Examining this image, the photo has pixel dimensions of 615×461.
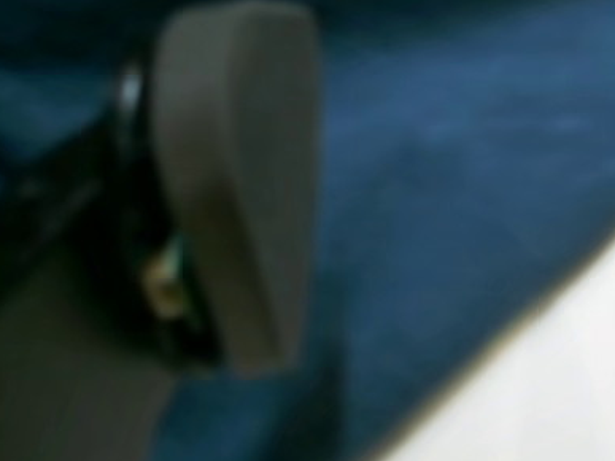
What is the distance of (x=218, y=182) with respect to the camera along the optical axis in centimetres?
8.5

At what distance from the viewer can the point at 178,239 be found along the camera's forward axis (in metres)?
0.088

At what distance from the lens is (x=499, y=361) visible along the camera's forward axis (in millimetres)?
150

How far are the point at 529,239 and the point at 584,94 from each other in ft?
0.105

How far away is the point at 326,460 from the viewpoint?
0.154 metres

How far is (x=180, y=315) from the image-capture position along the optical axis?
0.093 meters

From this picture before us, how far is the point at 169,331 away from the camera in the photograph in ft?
0.308

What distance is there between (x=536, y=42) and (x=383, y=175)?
42mm

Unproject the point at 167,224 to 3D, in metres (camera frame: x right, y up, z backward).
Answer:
(-0.013, 0.001, -0.089)

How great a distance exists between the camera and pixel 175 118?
84mm

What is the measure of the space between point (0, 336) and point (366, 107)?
0.368 feet

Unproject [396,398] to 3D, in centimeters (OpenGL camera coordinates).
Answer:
(1.6, -2.8, -15.3)

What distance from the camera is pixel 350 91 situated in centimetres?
17.7

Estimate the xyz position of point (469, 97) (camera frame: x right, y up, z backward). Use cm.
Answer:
(3.2, 2.6, -17.0)

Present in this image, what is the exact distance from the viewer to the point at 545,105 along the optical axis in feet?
0.535
